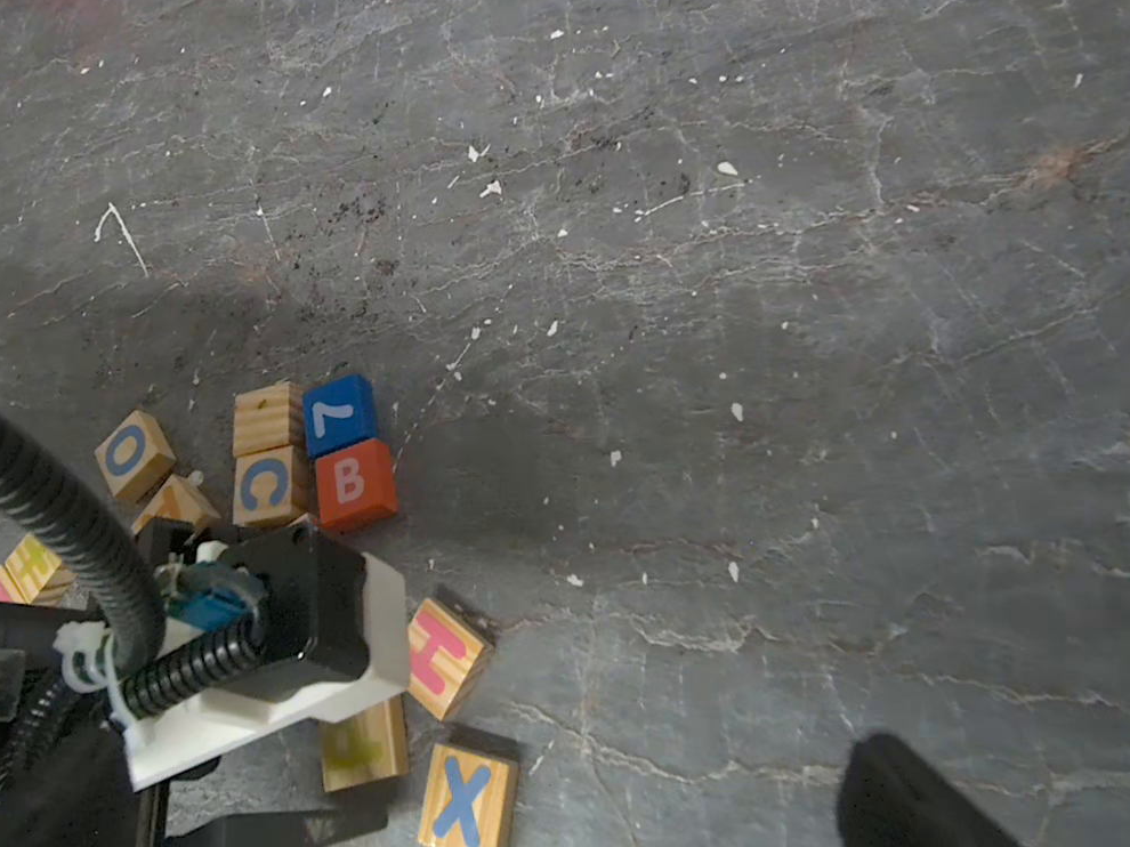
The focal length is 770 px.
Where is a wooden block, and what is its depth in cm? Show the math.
Location: (471, 780)
Opposite edges: (425, 797), (511, 815)
Span in pixels = √((511 − 425)² + (815 − 797)²) = 88 px
Actual span ≈ 3.1 cm
Distance from the camera = focal length × actual span / span in pixels = 770 × 3.1 / 88 = 27.1 cm
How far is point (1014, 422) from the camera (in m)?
0.267
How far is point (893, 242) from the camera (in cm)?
30.5
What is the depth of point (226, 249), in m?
0.426
